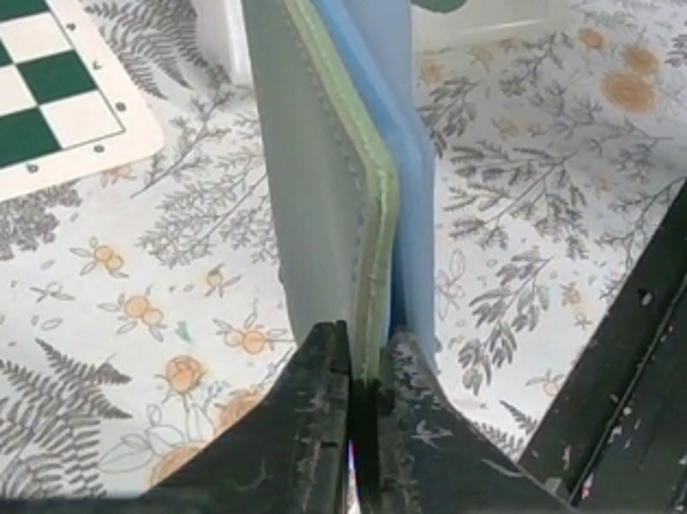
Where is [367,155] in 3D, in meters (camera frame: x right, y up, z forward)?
(0.003, 0.012, 0.113)

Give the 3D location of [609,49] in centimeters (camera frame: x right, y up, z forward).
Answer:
(19.4, 15.1, 67.0)

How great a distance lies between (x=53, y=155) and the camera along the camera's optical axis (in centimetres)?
51.7

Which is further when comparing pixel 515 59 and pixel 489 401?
pixel 515 59

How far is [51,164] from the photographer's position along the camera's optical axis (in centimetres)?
51.4

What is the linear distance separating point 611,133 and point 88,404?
1.235 ft

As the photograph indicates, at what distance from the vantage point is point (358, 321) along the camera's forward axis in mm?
124

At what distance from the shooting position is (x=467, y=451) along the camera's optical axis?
93 millimetres

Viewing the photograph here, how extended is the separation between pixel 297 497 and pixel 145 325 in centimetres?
39.6

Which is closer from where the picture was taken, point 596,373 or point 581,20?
point 596,373

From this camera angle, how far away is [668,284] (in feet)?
1.804

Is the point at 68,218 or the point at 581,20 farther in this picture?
the point at 581,20

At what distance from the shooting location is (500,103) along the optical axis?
2.011 ft

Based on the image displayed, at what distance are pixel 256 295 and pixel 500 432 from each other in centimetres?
14.2

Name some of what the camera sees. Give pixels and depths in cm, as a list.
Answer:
- thin bifold card holder [328, 107]: 12.3 cm

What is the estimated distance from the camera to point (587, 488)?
456 mm

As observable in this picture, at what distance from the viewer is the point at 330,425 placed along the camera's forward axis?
0.101 metres

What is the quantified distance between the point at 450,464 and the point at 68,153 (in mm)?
466
